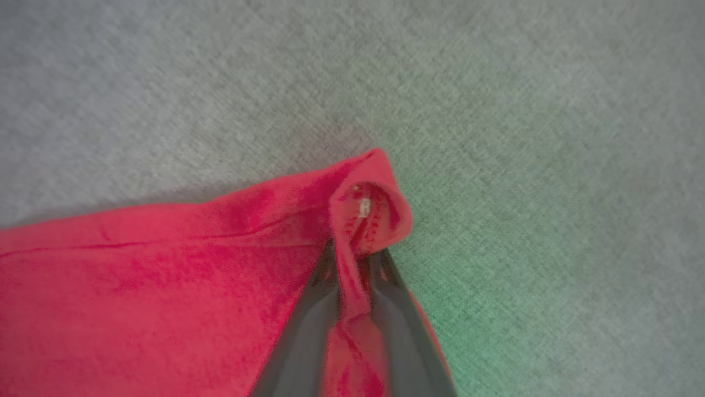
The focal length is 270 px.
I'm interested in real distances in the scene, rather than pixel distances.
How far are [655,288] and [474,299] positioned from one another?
0.284 ft

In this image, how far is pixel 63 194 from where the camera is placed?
0.247ft

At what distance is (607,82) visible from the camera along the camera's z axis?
3.62 inches

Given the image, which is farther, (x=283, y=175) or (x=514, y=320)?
(x=514, y=320)

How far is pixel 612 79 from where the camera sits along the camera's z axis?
9.2 centimetres

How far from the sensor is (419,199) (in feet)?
0.29

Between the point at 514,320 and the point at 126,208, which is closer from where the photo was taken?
the point at 126,208

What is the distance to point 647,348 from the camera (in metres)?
0.12

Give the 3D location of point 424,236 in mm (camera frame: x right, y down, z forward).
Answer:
(24, 13, 90)

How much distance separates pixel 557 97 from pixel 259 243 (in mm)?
107

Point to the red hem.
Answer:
(369, 204)

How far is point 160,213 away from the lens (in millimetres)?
77

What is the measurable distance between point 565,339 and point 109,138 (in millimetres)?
172

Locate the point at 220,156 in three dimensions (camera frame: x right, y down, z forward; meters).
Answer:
(-0.037, -0.012, 0.078)

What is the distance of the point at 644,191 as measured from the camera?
101mm

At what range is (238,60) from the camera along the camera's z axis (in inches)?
2.91

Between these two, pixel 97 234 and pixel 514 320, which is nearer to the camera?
pixel 97 234
